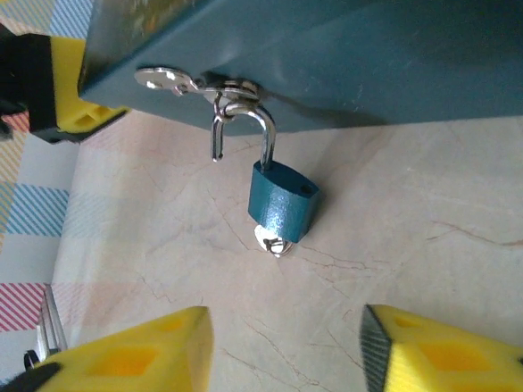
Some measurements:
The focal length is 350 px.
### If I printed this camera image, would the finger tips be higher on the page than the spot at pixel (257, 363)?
yes

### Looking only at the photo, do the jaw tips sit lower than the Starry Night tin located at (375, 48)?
yes

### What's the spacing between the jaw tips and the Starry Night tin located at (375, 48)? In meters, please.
0.070 m

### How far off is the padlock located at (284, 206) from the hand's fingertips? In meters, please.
0.041 m

